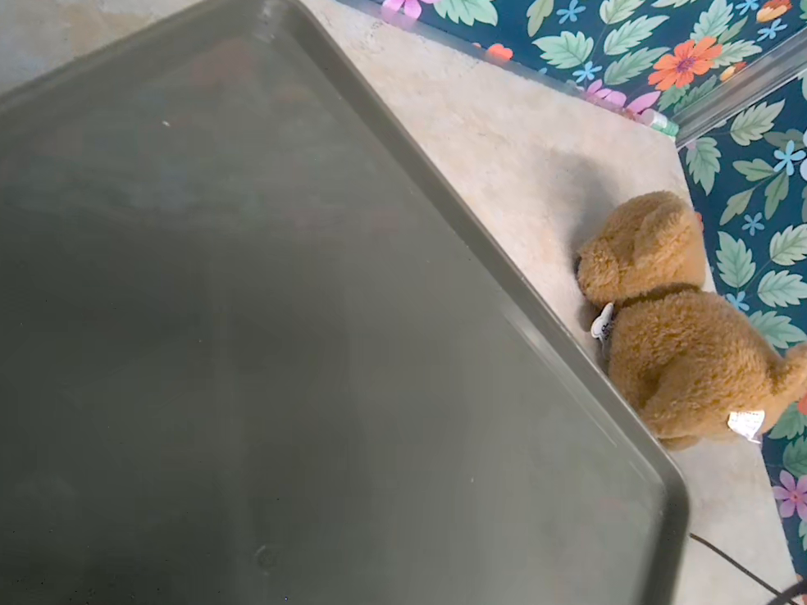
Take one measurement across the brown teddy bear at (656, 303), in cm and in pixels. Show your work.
Physical size ≈ 21.8 cm
Opposite edges: (595, 236), (770, 427)
Size in pixels = √((770 - 595)² + (427 - 236)²) = 259 px
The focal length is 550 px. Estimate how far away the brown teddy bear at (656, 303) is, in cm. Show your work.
Distance = focal length × physical size / size in pixels = 550 × 21.8 / 259 = 46.3 cm
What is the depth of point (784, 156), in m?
0.719
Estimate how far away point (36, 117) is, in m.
0.105
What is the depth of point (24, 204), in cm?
10.3
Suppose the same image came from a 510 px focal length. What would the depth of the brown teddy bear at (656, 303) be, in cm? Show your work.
Distance = focal length × physical size / size in pixels = 510 × 21.8 / 259 = 42.9 cm
